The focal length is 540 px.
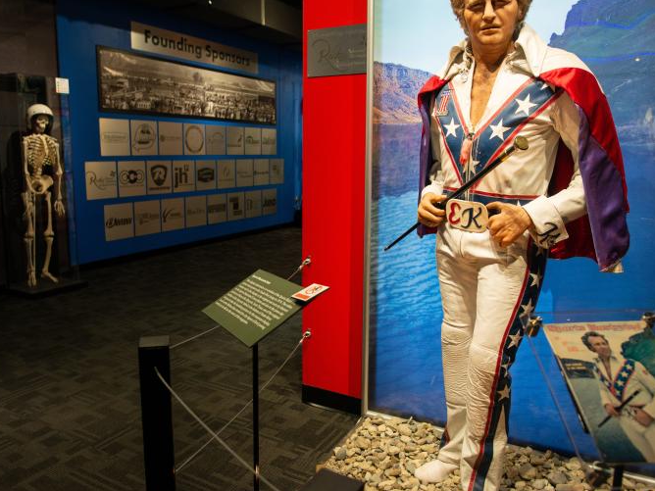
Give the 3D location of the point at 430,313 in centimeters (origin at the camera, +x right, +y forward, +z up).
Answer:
(48, 253, -31)

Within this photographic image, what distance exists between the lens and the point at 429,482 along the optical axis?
2.18m

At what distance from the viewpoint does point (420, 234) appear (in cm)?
216

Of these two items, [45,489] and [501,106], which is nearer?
[501,106]

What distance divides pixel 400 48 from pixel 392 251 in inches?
36.0

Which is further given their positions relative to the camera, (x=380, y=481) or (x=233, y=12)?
(x=233, y=12)

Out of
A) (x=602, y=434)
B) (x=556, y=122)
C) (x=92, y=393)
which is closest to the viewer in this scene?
(x=602, y=434)

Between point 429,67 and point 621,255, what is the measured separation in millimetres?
1115

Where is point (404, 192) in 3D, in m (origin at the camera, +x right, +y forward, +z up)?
(0.35, 2.50, 0.24)

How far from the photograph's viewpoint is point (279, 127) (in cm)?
921

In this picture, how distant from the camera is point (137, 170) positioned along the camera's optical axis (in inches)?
260

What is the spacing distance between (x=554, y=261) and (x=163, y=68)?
5.90 meters

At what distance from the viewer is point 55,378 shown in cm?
326

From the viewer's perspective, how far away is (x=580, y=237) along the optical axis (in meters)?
1.83

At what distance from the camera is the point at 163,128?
6.90 metres

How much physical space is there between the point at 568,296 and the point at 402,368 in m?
0.83

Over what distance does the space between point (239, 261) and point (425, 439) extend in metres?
4.58

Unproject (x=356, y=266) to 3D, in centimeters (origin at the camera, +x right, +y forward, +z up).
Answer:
(14, 269, -10)

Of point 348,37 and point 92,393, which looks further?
point 92,393

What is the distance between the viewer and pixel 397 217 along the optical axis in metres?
2.52

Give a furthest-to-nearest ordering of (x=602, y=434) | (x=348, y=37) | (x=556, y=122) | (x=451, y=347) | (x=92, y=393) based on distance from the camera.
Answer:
(x=92, y=393)
(x=348, y=37)
(x=451, y=347)
(x=556, y=122)
(x=602, y=434)

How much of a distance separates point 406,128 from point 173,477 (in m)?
1.69

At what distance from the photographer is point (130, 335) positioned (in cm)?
404
